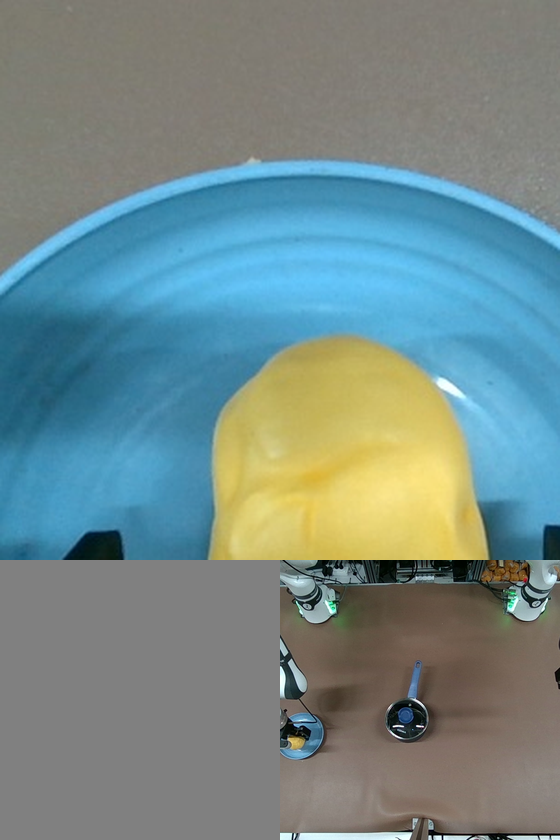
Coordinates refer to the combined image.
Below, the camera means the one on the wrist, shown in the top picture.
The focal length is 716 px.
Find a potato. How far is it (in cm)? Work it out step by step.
Location: (349, 531)
Edge pixels: (210, 536), (485, 536)
Size in pixels = 485 − 210 = 275 px
True size ≈ 4.8 cm
Distance = focal length × true size ÷ size in pixels = 716 × 4.8 ÷ 275 = 12.5 cm
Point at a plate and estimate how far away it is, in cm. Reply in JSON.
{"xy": [67, 350], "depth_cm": 15.8}
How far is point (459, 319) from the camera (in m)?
0.162
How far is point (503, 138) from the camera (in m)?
0.174
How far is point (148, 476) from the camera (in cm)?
16.3
